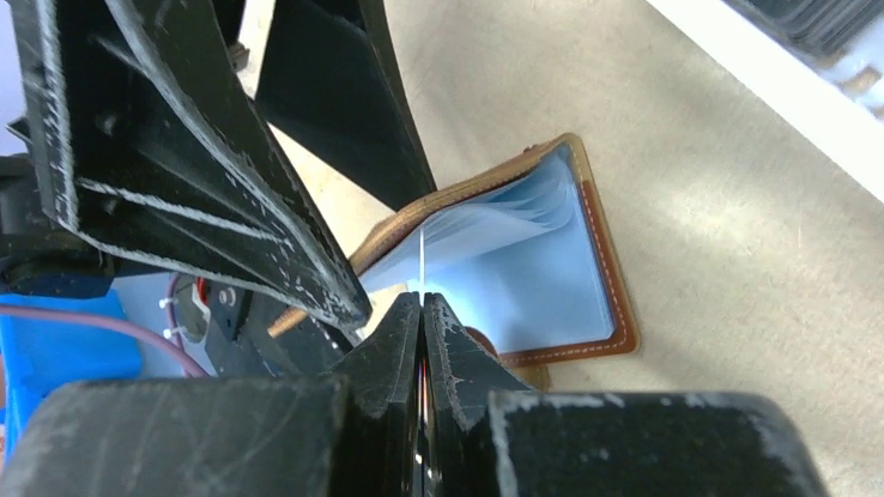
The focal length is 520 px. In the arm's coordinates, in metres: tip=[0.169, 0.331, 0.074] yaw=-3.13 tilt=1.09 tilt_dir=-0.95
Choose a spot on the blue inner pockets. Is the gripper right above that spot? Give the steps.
Blue inner pockets: at (513, 270)
Where the gripper would land: (548, 289)
Offset right in the picture ≈ -0.016 m
Offset up in the picture ≈ 0.006 m
Picture right, in the arm's axes = (cos(yaw), sin(yaw)) = (cos(-3.13), sin(-3.13)) = (-1.000, -0.012)
Picture up, in the arm's axes = (-sin(yaw), cos(yaw)) = (0.012, -1.000)
Move = offset right * picture right + offset up * picture up = -0.016 * (-1.000, -0.012) + 0.006 * (0.012, -1.000) = (0.016, -0.006) m
Target = tip + move = (0.169, 0.331) + (0.016, -0.006) = (0.185, 0.325) m
Distance to move = sqrt(0.016^2 + (-0.006)^2) = 0.017 m
Lined up (within 0.02 m)? 0.017 < 0.02, so yes
